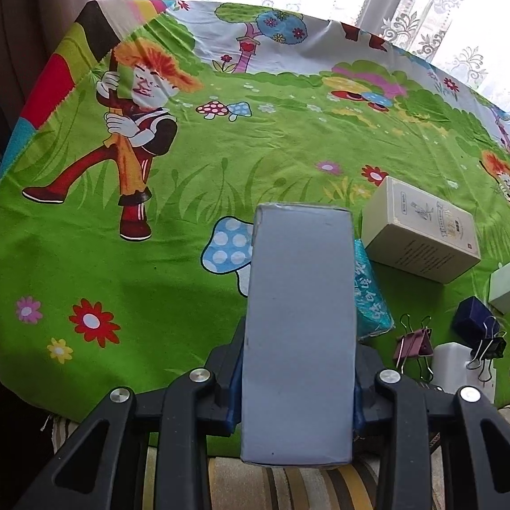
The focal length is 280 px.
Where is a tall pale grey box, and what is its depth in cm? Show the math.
Location: (301, 320)
Endpoints: (245, 333), (355, 337)
Apparent size = √((355 − 245)² + (337 − 333)²) = 110 px
Real size ≈ 3.4 cm
Distance = focal length × real size ÷ apparent size = 280 × 3.4 ÷ 110 = 8.7 cm
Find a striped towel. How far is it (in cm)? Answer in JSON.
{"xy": [239, 479], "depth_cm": 11.1}
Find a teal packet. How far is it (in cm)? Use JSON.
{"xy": [375, 320], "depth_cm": 16.6}
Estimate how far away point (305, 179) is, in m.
0.25
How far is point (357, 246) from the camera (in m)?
0.19
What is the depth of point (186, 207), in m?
0.21
